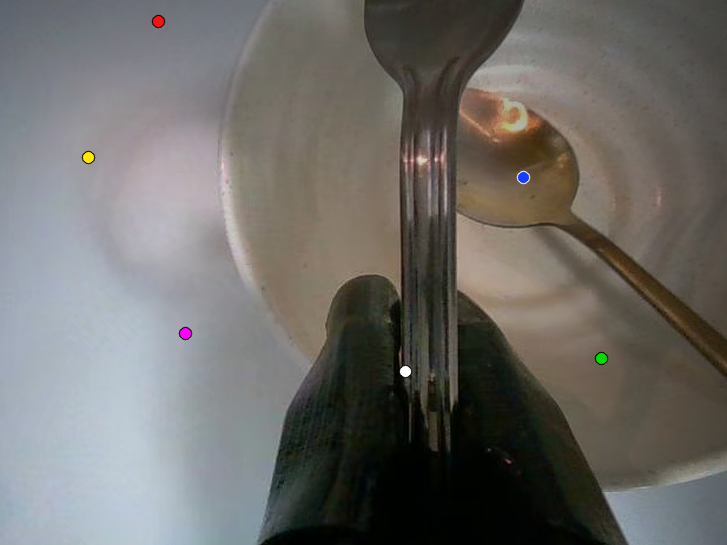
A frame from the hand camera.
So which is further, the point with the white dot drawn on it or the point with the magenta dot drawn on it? the point with the magenta dot drawn on it
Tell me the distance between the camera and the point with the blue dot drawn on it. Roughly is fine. 14 centimeters
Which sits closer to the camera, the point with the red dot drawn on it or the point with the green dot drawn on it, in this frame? the point with the green dot drawn on it
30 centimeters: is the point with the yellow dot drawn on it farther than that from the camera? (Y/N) N
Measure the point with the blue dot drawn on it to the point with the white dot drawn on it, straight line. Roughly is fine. 9 centimeters
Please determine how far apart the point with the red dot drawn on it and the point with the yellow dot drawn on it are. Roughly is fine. 6 centimeters
